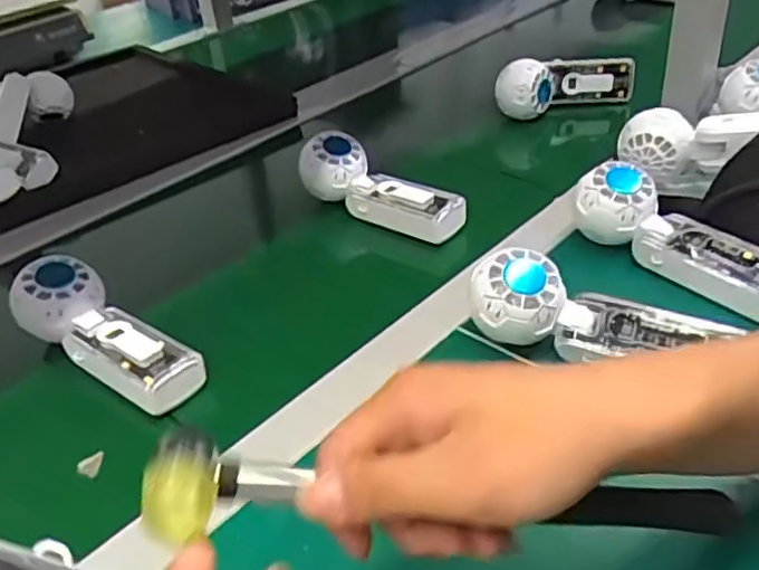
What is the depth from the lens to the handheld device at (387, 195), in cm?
62.9
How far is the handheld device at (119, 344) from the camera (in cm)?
49.5
